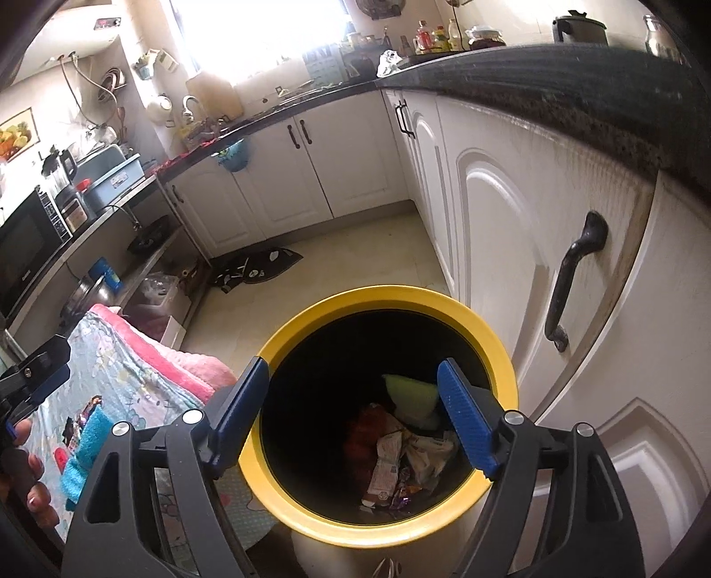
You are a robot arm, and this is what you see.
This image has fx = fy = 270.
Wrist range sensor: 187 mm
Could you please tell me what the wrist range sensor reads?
187 mm
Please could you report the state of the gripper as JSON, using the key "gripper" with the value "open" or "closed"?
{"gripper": "open"}
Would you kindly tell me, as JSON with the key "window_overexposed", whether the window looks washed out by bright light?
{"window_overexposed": true}
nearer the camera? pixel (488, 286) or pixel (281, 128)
Pixel (488, 286).
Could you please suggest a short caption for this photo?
Gripper above a bin in a kitchen
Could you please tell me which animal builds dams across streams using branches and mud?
Beavers build dams across streams using branches and mud.
